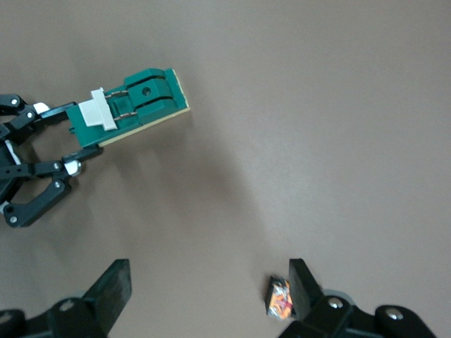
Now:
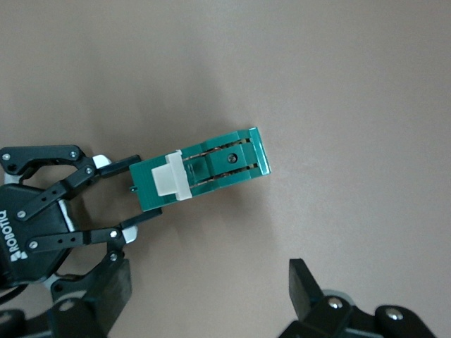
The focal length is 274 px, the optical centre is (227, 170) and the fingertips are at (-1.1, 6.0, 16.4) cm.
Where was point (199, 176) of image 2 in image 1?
[123, 111]
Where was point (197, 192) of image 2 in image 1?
[124, 125]
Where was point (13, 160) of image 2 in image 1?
out of view
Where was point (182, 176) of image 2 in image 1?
[105, 109]
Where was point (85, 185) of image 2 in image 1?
[31, 130]
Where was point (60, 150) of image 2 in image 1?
[3, 98]
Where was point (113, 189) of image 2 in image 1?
[60, 136]
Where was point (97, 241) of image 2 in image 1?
[41, 171]
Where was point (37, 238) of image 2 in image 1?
out of view
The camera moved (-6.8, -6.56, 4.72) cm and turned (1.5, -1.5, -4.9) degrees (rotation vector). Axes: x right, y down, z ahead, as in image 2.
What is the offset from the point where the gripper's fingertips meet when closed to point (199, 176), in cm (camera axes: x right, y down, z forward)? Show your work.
In image 1: (123, 111)
Lens distortion: small
Corrected for the turn = (123, 111) rotated by (-1.5, 1.5, 4.9) degrees = (137, 111)
Disparity in y = 111 − 176 = -65 px
Pixels from centre = 111 − 170 = -59 px
Depth = (focal length × move down − pixels from centre × move ahead) / disparity = (274 × (-6.56) − (-59) × 4.72) / (-65) = (-1797.44 − (-278.48)) / (-65) = -1518.96 / (-65) = 23.4 cm
Right of the camera = (x − centre x) × depth / focal length = (199 − 227) × 23.4 / 274 = -2.4 cm
Down from the camera = (y − centre y) × depth / focal length = (176 − 170) × 23.4 / 274 = 0.5 cm
From the fingertips = (right, down, depth) − fingertips = (-2.4, 0.5, 23.4) − (-1.1, 6.0, 16.4) = (-1.3, -5.5, 7.0) cm
Between the fingers? no
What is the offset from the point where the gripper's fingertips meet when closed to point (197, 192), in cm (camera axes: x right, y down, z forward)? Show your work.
In image 1: (124, 125)
Lens distortion: small
Corrected for the turn = (124, 125) rotated by (-1.5, 1.5, 4.9) degrees = (136, 125)
Disparity in y = 125 − 192 = -67 px
Pixels from centre = 125 − 170 = -45 px
Depth = (focal length × move down − pixels from centre × move ahead) / disparity = (274 × (-6.56) − (-45) × 4.72) / (-67) = (-1797.44 − (-212.4)) / (-67) = -1585.04 / (-67) = 23.7 cm
Right of the camera = (x − centre x) × depth / focal length = (197 − 227) × 23.7 / 274 = -2.6 cm
Down from the camera = (y − centre y) × depth / focal length = (192 − 170) × 23.7 / 274 = 1.9 cm
From the fingertips = (right, down, depth) − fingertips = (-2.6, 1.9, 23.7) − (-1.1, 6.0, 16.4) = (-1.5, -4.1, 7.3) cm
Between the fingers? no
